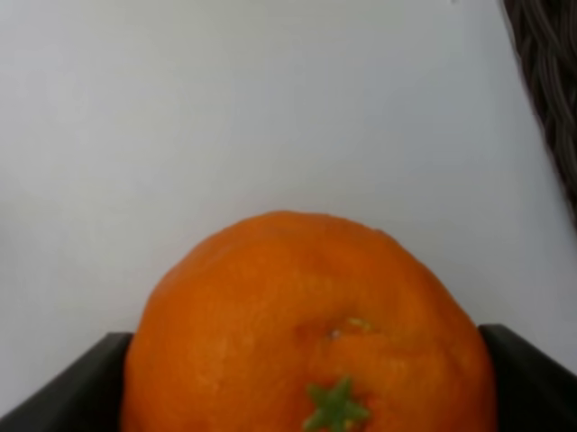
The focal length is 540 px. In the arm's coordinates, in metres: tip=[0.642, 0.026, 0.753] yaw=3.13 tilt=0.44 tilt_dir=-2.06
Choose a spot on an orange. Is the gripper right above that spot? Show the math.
Orange: at (306, 324)
Spot straight below the gripper: (308, 359)
Offset right in the image ~ -0.006 m
Offset up in the image ~ 0.013 m
Image right, in the arm's axes = (cos(yaw), sin(yaw)) = (cos(3.13), sin(3.13)) = (-1.000, 0.012)
Image up, in the arm's axes = (-sin(yaw), cos(yaw)) = (-0.012, -1.000)
Move = offset right * image right + offset up * image up = -0.006 * (-1.000, 0.012) + 0.013 * (-0.012, -1.000) = (0.006, -0.013) m
New position = tip + move = (0.642, 0.026) + (0.006, -0.013) = (0.648, 0.013) m
Length of the move = sqrt(0.006**2 + (-0.013)**2) = 0.014 m
Lined up (within 0.02 m)? 0.014 < 0.02, so yes
